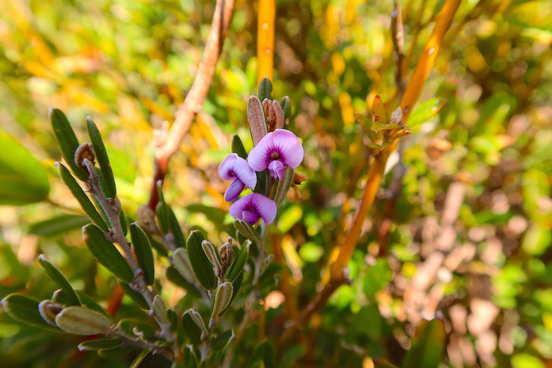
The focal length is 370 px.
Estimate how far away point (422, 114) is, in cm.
8.2
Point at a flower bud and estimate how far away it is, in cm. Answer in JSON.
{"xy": [226, 254], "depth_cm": 6.7}
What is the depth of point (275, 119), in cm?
6.9
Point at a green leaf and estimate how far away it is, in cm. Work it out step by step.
Pixel: (101, 156)
Opposite edges: (88, 115), (113, 197)
Apparent span = sqrt((113 - 88)**2 + (197 - 115)**2) = 86 px
Actual span ~ 1.7 cm
Distance from the camera = focal length * actual span / apparent span = 370 * 1.7 / 86 = 7.3 cm
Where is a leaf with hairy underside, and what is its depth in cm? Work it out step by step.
Pixel: (143, 252)
Opposite edges: (134, 222), (152, 284)
Apparent span = sqrt((152 - 134)**2 + (284 - 222)**2) = 65 px
Actual span ~ 1.3 cm
Distance from the camera = focal length * actual span / apparent span = 370 * 1.3 / 65 = 7.4 cm
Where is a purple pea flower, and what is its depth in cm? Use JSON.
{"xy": [276, 152], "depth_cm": 6.6}
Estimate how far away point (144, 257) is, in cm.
7.7
